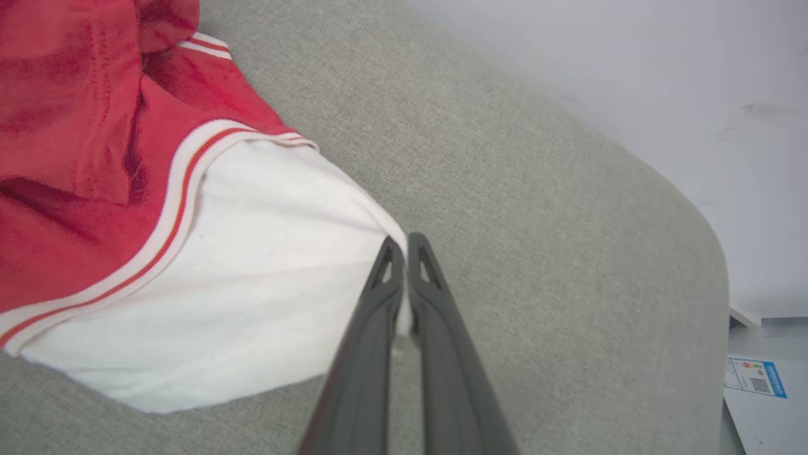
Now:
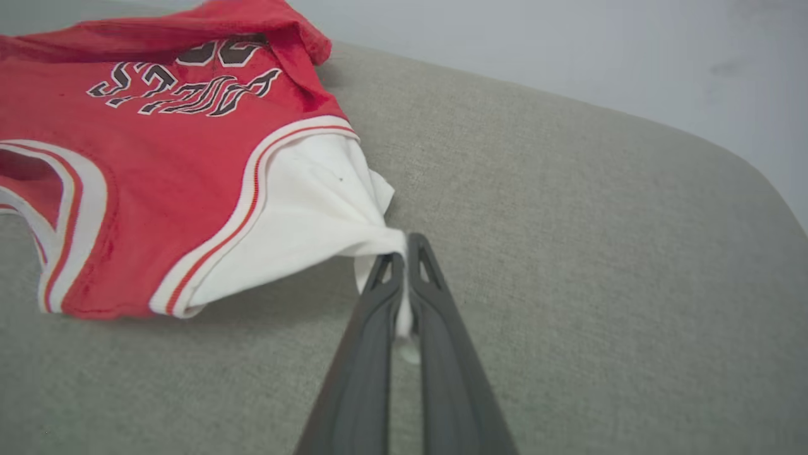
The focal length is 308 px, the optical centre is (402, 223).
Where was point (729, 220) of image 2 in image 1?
[656, 347]
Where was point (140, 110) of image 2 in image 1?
out of view
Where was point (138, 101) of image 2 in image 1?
out of view
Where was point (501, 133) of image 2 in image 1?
[444, 182]
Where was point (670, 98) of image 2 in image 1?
[686, 123]
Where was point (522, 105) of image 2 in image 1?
[494, 129]
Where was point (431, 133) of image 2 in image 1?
[346, 172]
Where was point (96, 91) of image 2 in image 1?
out of view
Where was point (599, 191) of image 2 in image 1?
[527, 298]
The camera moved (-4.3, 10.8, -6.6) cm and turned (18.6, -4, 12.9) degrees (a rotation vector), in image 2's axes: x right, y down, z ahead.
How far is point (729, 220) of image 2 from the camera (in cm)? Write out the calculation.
In image 1: (656, 347)
Lens distortion: too large to triangulate
Estimated depth ≈ 23.2 cm
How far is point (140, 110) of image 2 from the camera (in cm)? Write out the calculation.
In image 1: out of view, so can't triangulate
Estimated depth ≈ 21.5 cm
